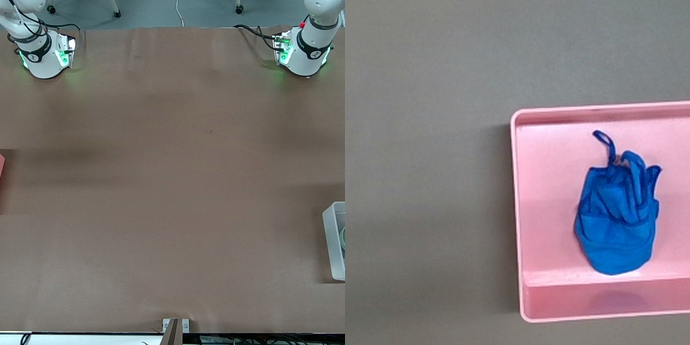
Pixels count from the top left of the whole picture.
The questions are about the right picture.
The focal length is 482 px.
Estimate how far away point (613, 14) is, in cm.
59.1
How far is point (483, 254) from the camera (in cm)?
64.4
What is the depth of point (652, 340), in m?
0.664
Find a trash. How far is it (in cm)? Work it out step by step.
Pixel: (614, 216)
Opposite edges: (605, 273), (631, 151)
Size in pixels = sqrt((631 - 605)**2 + (273 - 151)**2) = 125 px
Physical size ~ 16.2 cm
Distance from the camera = focal length * physical size / size in pixels = 482 * 16.2 / 125 = 62.5 cm
